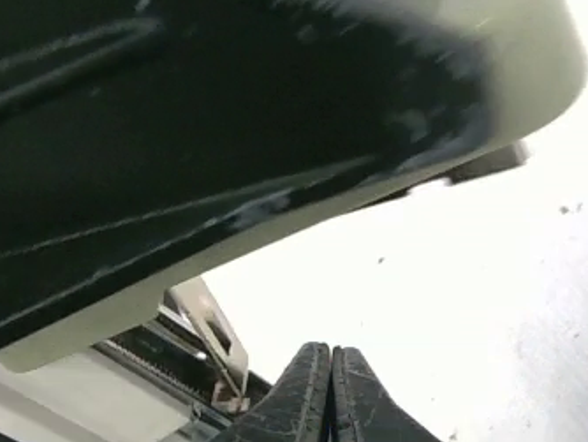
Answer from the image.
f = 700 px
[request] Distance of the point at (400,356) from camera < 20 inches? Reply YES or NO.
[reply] YES.
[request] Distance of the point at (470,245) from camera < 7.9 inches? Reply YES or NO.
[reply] NO.
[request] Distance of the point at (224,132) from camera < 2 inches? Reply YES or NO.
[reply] NO.
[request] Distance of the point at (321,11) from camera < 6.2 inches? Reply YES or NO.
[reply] YES.
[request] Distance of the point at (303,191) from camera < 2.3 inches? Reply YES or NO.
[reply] NO.
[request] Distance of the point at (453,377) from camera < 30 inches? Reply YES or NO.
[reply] YES.
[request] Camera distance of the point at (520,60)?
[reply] 3.1 inches.
